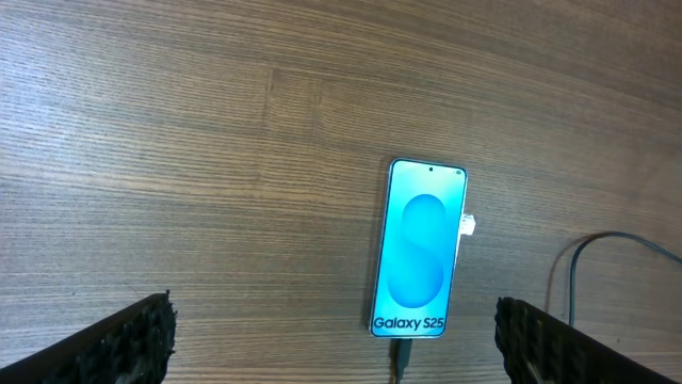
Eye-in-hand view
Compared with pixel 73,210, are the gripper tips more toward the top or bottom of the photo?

bottom

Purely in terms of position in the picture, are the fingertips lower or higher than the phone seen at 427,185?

lower

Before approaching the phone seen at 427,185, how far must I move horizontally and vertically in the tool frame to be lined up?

7.0cm to the right, then 4.5cm down

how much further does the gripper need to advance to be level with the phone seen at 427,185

18.4cm

